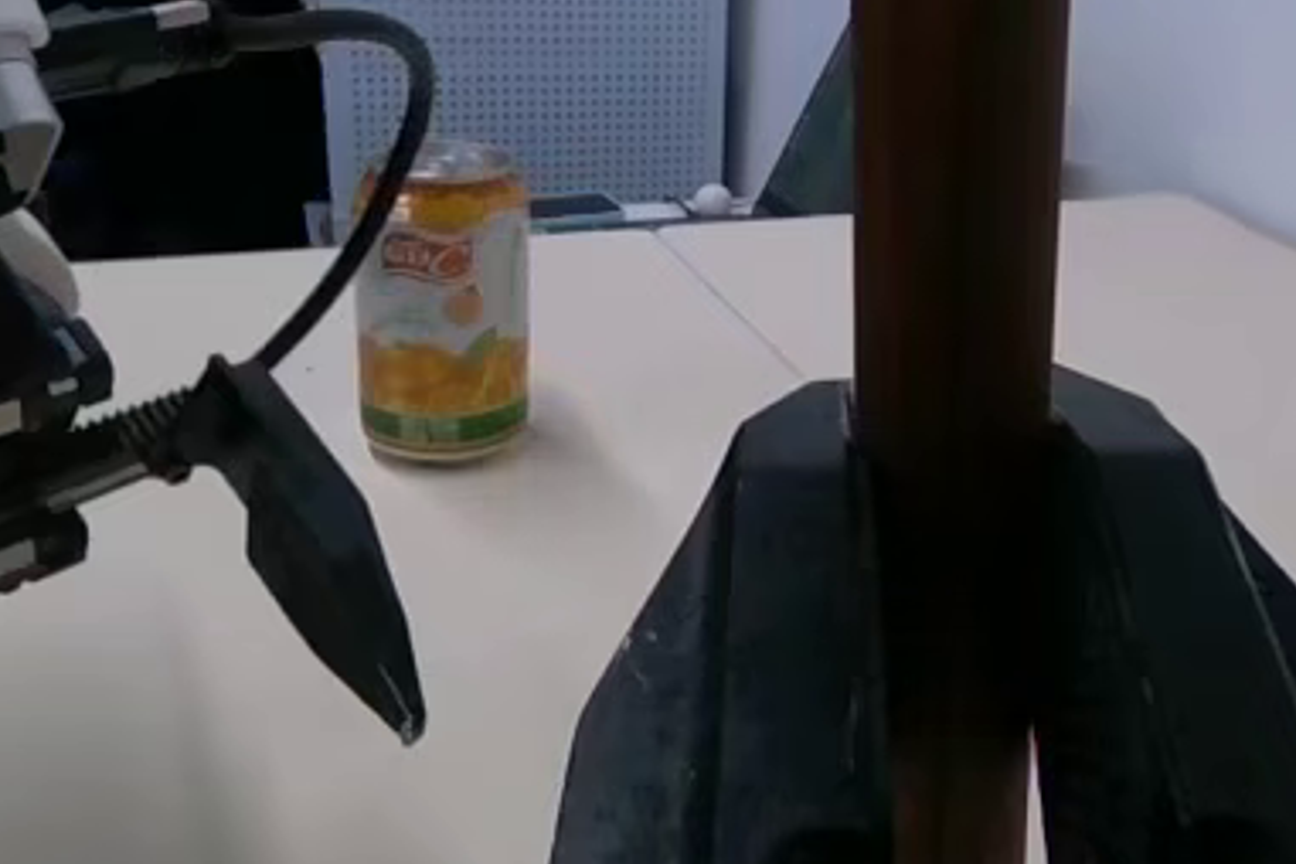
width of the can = 5.8 centimeters
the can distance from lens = 46.8 centimeters
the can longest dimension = 11.3 centimeters
